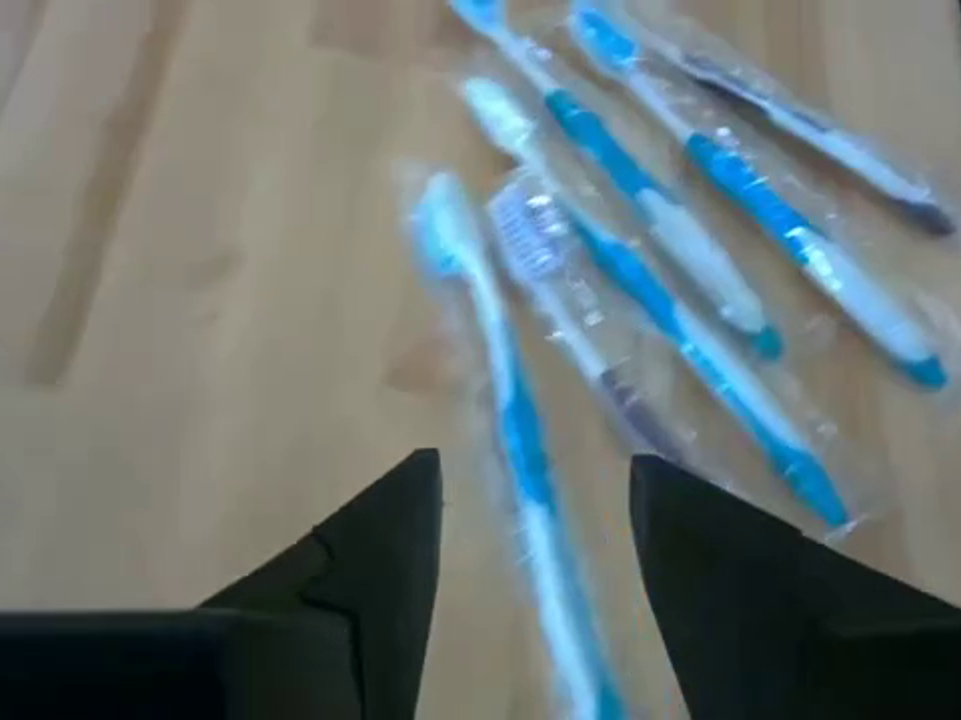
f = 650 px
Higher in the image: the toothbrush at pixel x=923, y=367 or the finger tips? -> In the image, the toothbrush at pixel x=923, y=367 appears higher than the finger tips.
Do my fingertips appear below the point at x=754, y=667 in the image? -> No.
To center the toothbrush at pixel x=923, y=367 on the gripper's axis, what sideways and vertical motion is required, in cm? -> The gripper should go 17.9cm to the right and 3.8cm down.
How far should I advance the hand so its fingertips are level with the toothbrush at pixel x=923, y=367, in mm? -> 161mm in the pointing direction.
